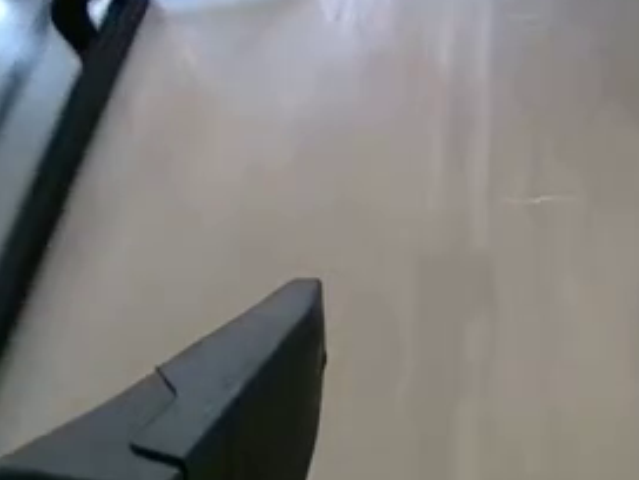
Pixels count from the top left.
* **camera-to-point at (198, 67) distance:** 50.3 cm.
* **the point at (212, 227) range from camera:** 42.9 cm.
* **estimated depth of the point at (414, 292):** 35.8 cm.
